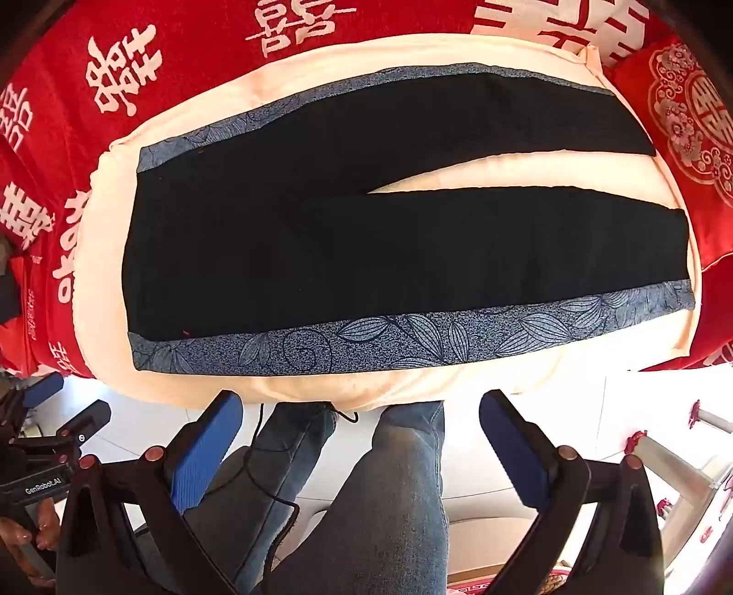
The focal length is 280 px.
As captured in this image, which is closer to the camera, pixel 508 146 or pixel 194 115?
pixel 508 146

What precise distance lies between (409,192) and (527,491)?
0.854 feet

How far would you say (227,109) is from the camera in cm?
32.2

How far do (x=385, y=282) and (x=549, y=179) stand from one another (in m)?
0.219

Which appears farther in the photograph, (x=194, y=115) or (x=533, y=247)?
(x=194, y=115)

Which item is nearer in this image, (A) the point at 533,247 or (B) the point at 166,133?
(A) the point at 533,247

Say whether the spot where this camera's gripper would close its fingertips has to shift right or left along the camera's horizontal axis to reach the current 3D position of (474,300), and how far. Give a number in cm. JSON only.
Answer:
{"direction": "right", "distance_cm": 10.7}

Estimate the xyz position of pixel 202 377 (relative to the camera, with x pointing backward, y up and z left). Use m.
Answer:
(-0.316, -0.085, 0.202)

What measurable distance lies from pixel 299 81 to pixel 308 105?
0.072 metres

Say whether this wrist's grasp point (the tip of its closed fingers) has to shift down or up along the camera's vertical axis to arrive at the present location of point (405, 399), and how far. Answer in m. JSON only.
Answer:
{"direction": "down", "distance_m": 0.059}

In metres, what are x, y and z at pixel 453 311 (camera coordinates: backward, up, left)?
(-0.255, 0.001, -0.088)

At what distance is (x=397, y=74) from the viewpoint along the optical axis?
26.6 cm

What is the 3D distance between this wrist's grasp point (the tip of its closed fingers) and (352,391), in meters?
0.177

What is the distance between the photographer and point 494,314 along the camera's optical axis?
248 millimetres

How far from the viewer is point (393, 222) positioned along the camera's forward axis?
0.258m

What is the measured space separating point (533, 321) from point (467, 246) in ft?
0.329

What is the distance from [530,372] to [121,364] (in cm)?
59.6

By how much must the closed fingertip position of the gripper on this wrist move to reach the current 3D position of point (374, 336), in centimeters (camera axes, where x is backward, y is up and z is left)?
(-14.2, 1.3, -1.3)

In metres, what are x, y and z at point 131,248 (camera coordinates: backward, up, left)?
(-0.320, 0.098, 0.351)

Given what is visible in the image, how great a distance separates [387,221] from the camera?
0.259 m

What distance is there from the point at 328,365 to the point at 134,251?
34.5cm

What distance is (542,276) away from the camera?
9.20 inches

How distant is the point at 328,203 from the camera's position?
0.272m

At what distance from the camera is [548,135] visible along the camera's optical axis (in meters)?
0.224

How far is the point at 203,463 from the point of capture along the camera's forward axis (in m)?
0.075
